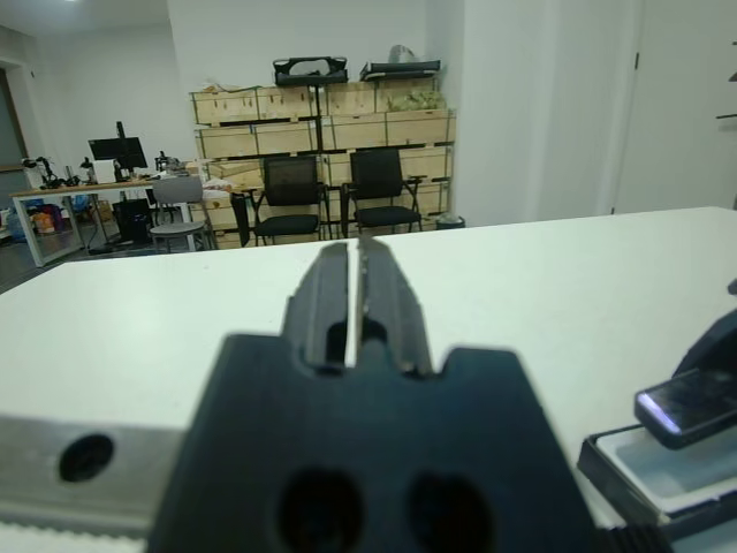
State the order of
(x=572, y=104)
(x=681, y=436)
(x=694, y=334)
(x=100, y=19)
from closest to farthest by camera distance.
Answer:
(x=681, y=436) < (x=694, y=334) < (x=572, y=104) < (x=100, y=19)

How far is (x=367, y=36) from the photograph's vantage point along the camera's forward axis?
2833 mm

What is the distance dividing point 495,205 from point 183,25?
292.9 cm

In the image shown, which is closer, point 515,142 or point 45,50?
point 515,142

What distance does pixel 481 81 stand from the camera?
7.979 ft

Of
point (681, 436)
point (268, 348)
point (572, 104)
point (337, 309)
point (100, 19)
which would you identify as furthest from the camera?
point (100, 19)

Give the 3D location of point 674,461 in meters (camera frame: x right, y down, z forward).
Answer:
(0.179, 0.101, 0.180)

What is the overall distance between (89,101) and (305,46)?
3.146 m

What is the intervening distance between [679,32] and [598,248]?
2.293m

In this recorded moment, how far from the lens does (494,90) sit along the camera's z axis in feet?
8.053

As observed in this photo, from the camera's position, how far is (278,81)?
2780mm

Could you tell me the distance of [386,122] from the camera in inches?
110.29

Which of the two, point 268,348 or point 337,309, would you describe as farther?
point 337,309

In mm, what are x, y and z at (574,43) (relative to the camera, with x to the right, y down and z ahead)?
(1493, -1556, 2211)

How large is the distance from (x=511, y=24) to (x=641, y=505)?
2.942 m

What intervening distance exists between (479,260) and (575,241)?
0.657 ft

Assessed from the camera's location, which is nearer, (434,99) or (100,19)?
(434,99)

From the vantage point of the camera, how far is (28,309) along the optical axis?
461 millimetres

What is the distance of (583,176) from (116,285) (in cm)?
293.6

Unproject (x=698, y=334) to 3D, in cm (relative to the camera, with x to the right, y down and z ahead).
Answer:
(32.4, 5.2, 30.6)

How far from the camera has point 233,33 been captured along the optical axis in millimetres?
2777

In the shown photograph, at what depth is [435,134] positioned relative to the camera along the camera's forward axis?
2745 millimetres

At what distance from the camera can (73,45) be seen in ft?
13.243
